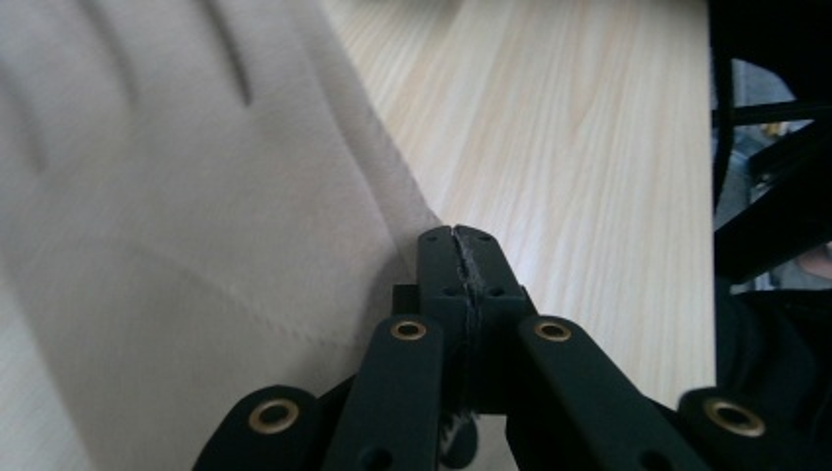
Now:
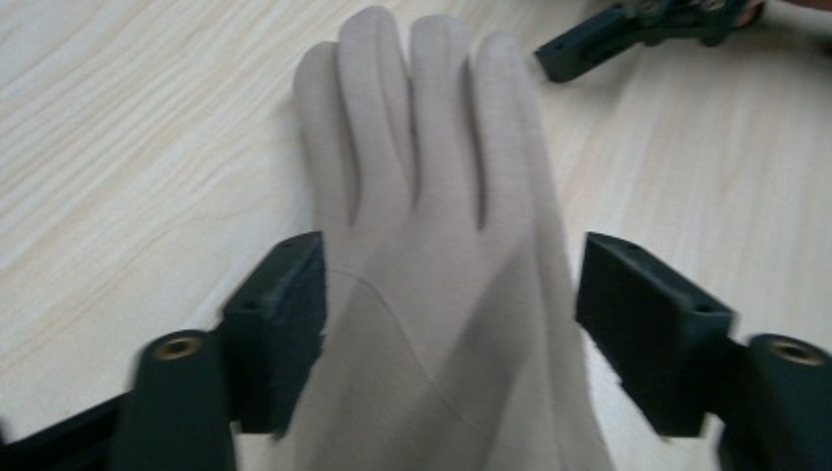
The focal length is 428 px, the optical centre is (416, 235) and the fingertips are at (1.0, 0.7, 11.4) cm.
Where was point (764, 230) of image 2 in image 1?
[617, 170]
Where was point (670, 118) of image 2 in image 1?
[515, 42]
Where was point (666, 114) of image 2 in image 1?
[511, 37]
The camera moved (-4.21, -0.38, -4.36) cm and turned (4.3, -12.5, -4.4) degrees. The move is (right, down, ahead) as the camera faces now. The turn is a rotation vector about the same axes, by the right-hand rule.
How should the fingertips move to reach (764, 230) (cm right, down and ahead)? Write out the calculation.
Same point in image 1: (617, 170)
Lens distortion: small, but the parallax is too slight for a reliable depth
Estimated depth ≈ 18.8 cm
Right of the camera ≈ 15.5 cm
Down from the camera ≈ -0.2 cm
From the fingertips = (right, down, depth) - fingertips = (15.5, -0.2, 18.8) - (1.0, 0.7, 11.4) = (14.5, -0.9, 7.4) cm
Would closing now pinch that exact spot? no
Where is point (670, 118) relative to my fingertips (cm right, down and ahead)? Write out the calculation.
Same point in image 1: (515, 42)
Lens distortion: small
Without the rotation = (515, 42) rotated by (-4.3, 12.5, 4.4) degrees = (630, 78)
Disparity in x = 630 - 670 = -40 px
Pixels from centre = 630 - 416 = 214 px
Depth = (focal length · move right - pixels from centre · move ahead) / disparity = (428 · (-4.21) - 214 · (-4.36)) / (-40) = (-1801.88 - (-933.04)) / (-40) = -868.84 / (-40) = 21.7 cm
Right of the camera = (x - centre x) · depth / focal length = (670 - 416) · 21.7 / 428 = 12.9 cm
Down from the camera = (y - centre y) · depth / focal length = (118 - 235) · 21.7 / 428 = -5.9 cm
From the fingertips = (right, down, depth) - fingertips = (12.9, -5.9, 21.7) - (1.0, 0.7, 11.4) = (11.9, -6.6, 10.3) cm
Would closing now pinch that exact spot? no
